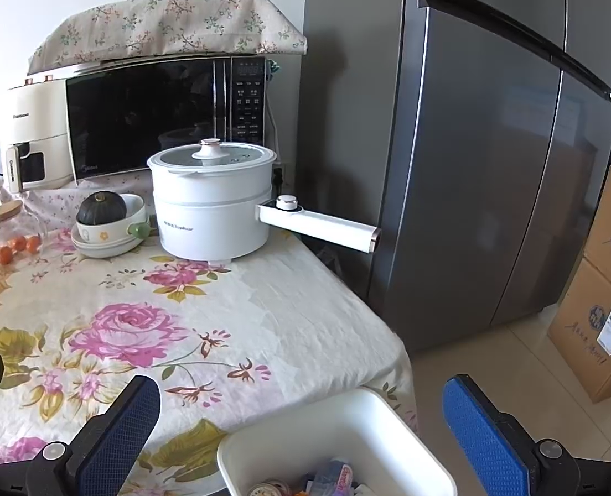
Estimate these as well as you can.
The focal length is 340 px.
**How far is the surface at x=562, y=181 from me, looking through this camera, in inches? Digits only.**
27.5

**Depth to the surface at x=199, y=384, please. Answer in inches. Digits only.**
13.9

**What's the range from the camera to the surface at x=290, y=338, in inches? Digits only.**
17.2

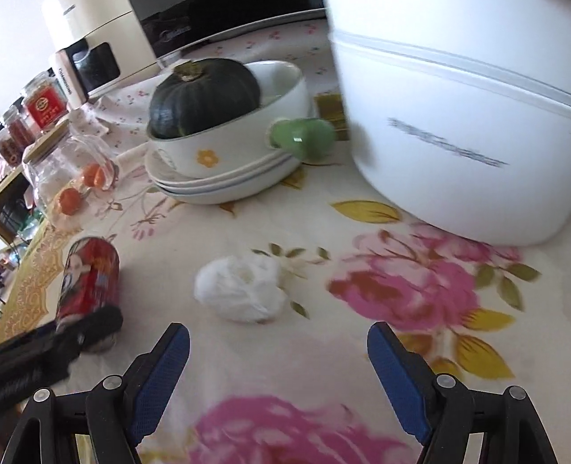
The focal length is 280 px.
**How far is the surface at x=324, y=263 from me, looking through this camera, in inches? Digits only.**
6.9

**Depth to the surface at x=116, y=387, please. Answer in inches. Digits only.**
2.4

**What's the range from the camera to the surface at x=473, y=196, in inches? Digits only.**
5.0

